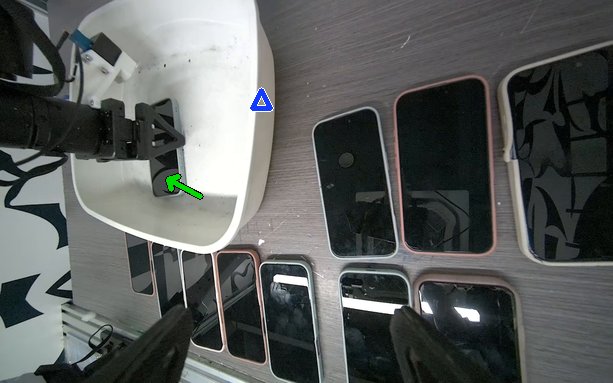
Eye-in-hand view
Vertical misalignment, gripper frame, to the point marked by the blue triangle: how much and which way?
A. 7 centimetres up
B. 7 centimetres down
A
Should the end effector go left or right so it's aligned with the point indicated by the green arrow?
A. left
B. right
A
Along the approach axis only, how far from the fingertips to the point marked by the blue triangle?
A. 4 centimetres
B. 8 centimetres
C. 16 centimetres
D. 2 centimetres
C
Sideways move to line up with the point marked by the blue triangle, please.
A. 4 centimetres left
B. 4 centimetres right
A
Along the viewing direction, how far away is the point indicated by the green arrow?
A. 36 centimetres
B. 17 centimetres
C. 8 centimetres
A
